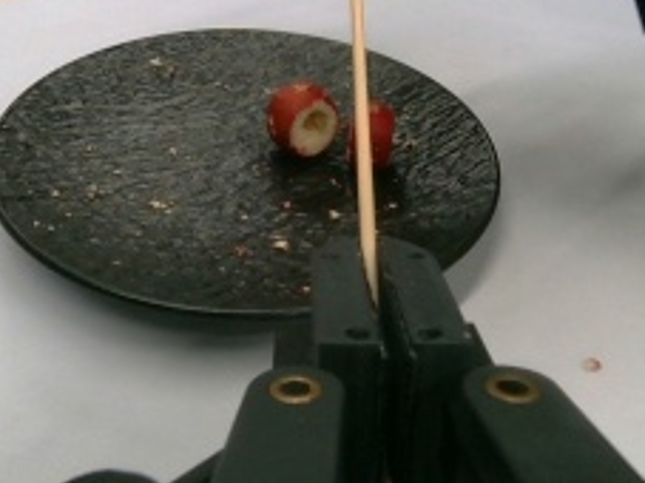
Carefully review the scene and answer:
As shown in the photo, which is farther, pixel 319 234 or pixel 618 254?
pixel 618 254

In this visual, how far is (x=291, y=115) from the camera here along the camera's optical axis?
25.9cm

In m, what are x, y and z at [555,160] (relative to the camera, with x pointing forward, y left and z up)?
(0.311, -0.116, 0.040)

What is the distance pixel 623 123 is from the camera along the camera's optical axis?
0.345 meters

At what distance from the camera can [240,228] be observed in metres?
0.234

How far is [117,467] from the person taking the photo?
0.170 meters

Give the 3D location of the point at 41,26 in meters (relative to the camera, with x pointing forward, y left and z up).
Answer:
(0.370, 0.171, 0.130)

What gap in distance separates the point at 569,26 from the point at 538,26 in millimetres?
24

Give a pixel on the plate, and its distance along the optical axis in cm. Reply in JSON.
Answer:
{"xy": [129, 183], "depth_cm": 24.7}

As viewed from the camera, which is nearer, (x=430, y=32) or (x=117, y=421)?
(x=117, y=421)

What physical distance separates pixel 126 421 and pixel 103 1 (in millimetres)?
322

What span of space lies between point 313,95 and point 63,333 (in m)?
0.137

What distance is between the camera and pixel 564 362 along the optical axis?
0.213m

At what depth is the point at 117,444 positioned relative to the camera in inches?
6.87

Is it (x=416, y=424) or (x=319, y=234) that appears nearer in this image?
(x=416, y=424)

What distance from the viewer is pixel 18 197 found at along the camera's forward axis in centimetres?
21.9

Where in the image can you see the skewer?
[359,115]

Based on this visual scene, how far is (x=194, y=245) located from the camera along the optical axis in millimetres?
222

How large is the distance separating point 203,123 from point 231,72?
46 mm
